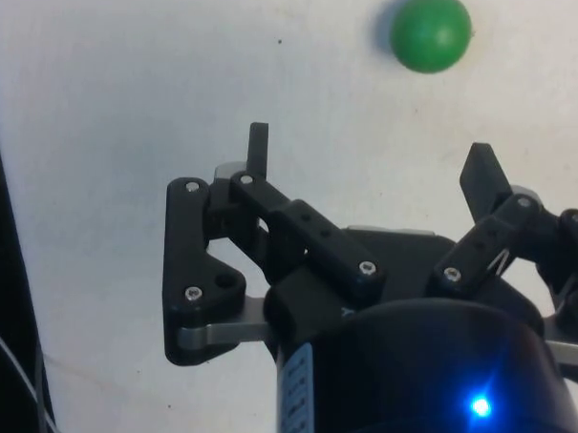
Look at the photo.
[request] distance camera the spot at (122, 239)
[reply] Around 45.6 cm
[request] From this vantage point, how far off is the spot at (569, 204)?
[reply] Around 41.5 cm
[request] Please determine whether the spot at (67, 233) is closer to the camera than the spot at (220, 43). True or false?
[reply] False
[request] Depth difference? the spot at (11, 210) vs. the spot at (177, 101).
[reply] Around 6.5 cm
[request] Give me the depth of the spot at (216, 66).
[reply] Around 36.3 cm
